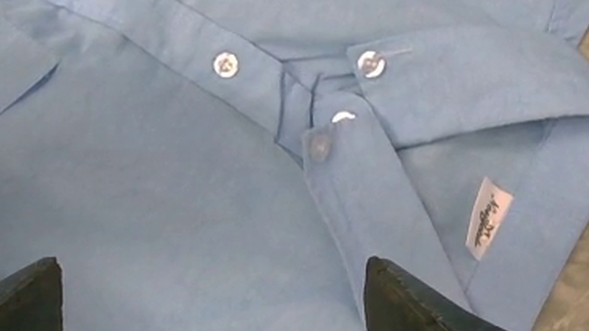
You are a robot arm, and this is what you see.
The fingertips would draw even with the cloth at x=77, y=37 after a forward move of 6.6 inches.
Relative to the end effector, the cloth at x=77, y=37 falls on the left.
